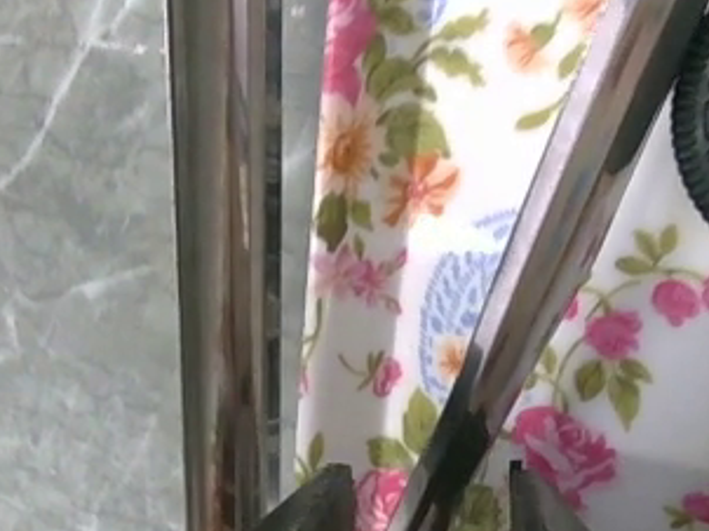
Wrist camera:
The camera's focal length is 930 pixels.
Input: How far does pixel (571,466) lie from the point of view of this shot?
Output: The camera is 6.1 inches from pixel (571,466).
Input: Estimate the camera's range to pixel (367,10).
Output: I'd say 5.8 inches.
Input: How much more distant from the viewpoint is pixel (181,522) than pixel (696,442)?
Output: Something like 2.7 inches.
Input: What's the camera depth reading for pixel (322,301)?
Output: 6.3 inches.
Input: Check: pixel (228,461) nearer than 10 inches to camera?
Output: yes
Input: What's the range from the camera to pixel (703,365)?
Output: It's roughly 5.5 inches from the lens.
